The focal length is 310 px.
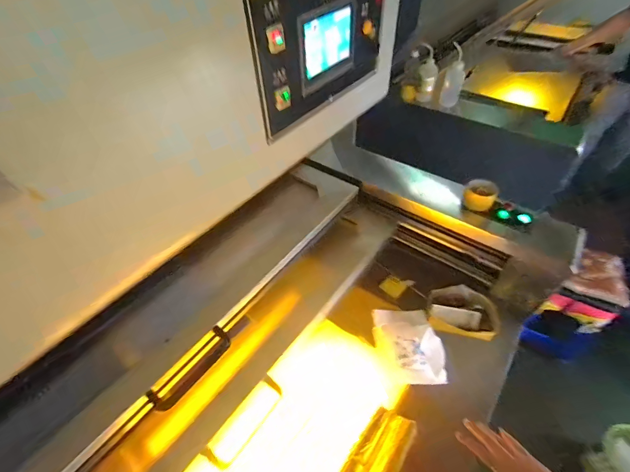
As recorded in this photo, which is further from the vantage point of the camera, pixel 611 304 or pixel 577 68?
pixel 577 68

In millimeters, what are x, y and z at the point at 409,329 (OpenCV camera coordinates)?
(278, 274, 914)

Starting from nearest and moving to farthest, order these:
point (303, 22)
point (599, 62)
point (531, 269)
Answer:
point (303, 22) < point (531, 269) < point (599, 62)

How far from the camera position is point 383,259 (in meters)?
1.073

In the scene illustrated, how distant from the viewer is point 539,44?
6.924 ft

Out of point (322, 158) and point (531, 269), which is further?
point (322, 158)

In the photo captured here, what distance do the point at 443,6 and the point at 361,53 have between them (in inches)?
50.21

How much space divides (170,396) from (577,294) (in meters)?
1.497

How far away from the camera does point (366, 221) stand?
105.4 cm

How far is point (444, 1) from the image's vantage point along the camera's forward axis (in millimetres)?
1578

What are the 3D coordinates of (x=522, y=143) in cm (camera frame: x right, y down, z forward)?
(87.6, -39.1, 131.8)

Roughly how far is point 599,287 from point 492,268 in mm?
752

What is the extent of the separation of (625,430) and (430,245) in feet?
3.532

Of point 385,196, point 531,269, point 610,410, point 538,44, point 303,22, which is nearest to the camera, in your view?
point 303,22

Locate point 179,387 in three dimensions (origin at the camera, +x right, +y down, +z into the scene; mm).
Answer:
(-281, 316, 648)

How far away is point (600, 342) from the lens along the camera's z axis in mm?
1504

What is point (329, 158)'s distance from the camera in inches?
48.19

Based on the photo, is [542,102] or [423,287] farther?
[542,102]

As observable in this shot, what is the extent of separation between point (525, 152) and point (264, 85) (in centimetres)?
132.9

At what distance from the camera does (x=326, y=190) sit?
107.5 centimetres

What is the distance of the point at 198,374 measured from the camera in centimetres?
68.2

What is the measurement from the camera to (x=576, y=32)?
73.49 inches

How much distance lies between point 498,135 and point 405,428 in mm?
1220
